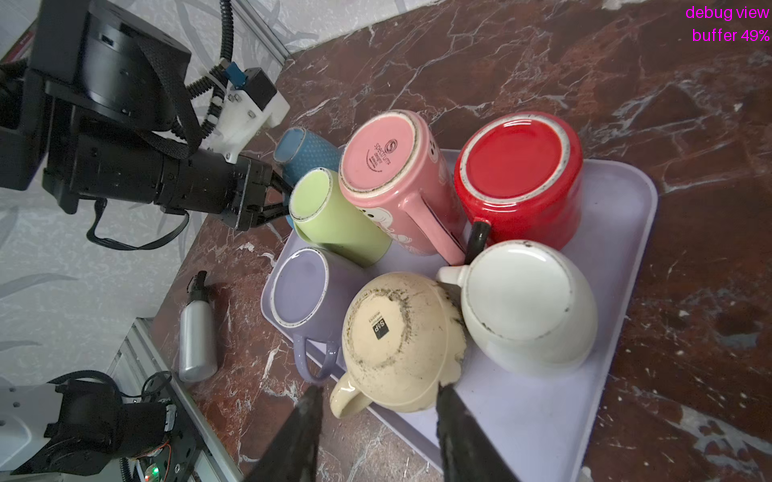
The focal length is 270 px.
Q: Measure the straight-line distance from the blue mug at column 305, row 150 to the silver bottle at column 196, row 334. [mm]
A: Approximately 319 mm.
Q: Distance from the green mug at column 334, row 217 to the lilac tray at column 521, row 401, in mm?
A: Approximately 211 mm.
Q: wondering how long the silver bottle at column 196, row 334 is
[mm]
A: Approximately 169 mm.
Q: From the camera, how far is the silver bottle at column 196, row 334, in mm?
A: Approximately 416 mm.
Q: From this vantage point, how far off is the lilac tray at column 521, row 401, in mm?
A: Approximately 208 mm.
